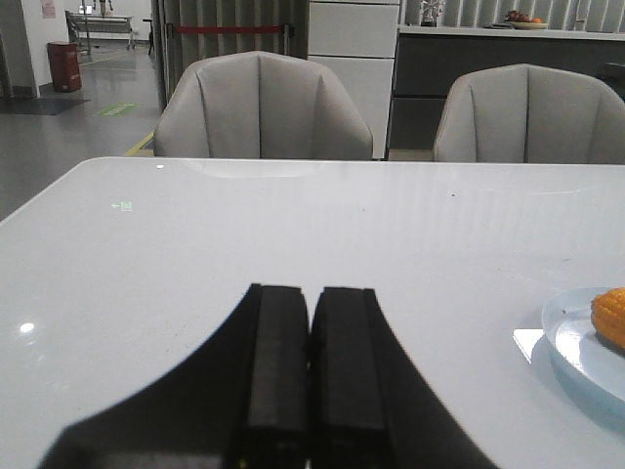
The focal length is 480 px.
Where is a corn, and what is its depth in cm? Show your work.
Pixel: (608, 305)
Edges: (607, 291), (607, 339)
Size in the image = 339 - 291 = 48 px
Physical size ~ 4.1 cm
Distance from the camera = focal length * physical size / size in the image = 480 * 4.1 / 48 = 41.0 cm
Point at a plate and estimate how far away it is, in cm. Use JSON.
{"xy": [569, 331], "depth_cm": 42.6}
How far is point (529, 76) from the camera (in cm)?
112.2
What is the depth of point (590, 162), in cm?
107.1
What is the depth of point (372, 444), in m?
0.07
